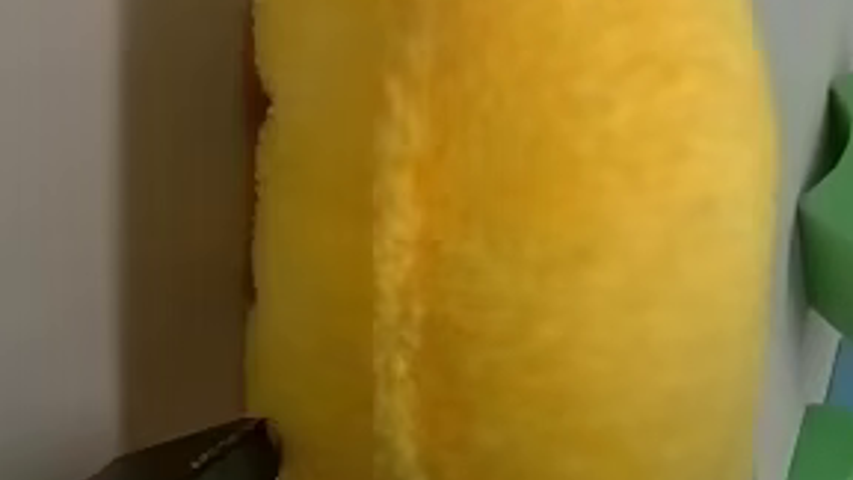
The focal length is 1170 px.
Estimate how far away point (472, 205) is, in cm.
8.7
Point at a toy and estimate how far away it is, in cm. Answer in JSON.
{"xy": [513, 247], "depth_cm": 8.7}
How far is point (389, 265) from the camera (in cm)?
8.8
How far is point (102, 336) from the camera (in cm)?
10.2
